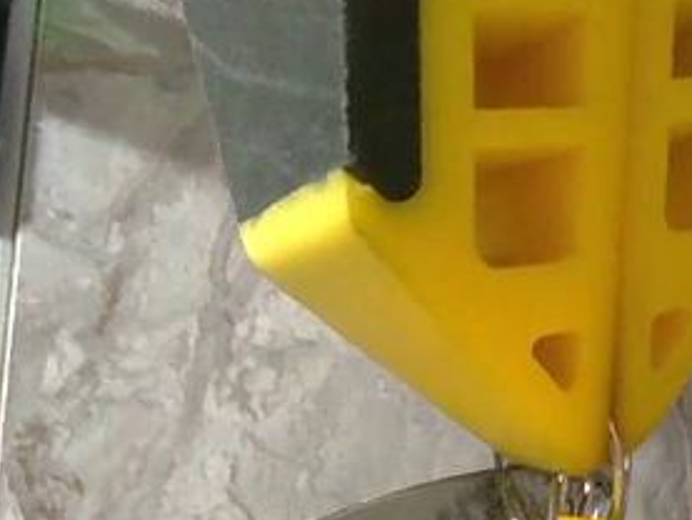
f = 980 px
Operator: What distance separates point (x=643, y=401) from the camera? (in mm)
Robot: approximately 88 millimetres
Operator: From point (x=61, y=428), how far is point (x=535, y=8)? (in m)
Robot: approximately 0.300 metres
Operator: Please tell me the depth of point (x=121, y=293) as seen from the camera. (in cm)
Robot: approximately 37.4 centimetres
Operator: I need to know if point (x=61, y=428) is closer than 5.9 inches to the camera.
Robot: no
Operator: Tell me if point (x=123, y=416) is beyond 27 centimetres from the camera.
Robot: yes
